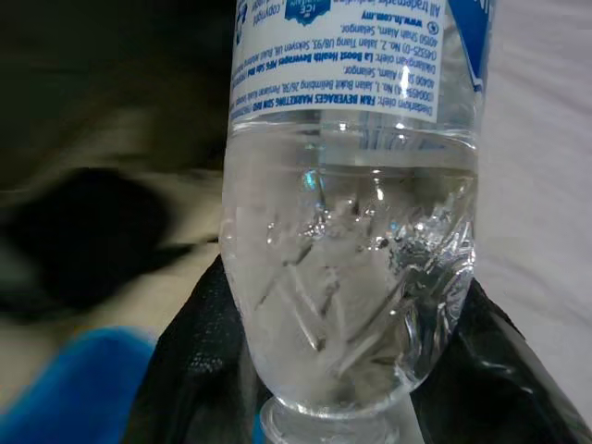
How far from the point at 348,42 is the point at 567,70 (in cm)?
43.8

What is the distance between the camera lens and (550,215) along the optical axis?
0.910 feet

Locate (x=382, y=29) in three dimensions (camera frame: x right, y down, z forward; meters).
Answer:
(0.014, -0.031, 0.061)

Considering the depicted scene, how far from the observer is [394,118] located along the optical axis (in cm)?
6.3

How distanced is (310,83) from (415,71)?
0.058ft

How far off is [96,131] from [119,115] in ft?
0.221

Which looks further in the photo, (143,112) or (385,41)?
(143,112)

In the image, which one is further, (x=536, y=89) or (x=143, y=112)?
(x=143, y=112)

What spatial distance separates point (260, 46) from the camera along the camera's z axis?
0.224 feet

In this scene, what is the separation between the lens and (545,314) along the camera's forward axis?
23.4 centimetres

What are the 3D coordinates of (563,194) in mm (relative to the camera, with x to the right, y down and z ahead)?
(205, -21, 288)

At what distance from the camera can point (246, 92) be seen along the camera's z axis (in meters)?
0.071

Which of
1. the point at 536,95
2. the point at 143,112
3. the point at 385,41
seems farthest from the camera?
the point at 143,112

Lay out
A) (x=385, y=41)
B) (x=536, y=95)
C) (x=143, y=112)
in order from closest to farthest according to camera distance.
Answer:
1. (x=385, y=41)
2. (x=536, y=95)
3. (x=143, y=112)

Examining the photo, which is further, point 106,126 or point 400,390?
point 106,126

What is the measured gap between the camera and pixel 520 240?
0.266m

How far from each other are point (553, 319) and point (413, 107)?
0.234 metres

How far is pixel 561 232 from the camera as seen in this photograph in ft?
0.880

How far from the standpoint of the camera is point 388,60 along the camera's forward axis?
6.1cm

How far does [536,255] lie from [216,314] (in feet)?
0.863

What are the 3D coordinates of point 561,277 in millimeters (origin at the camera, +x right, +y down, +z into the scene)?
(175, 37, 248)

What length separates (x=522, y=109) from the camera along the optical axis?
1.161ft
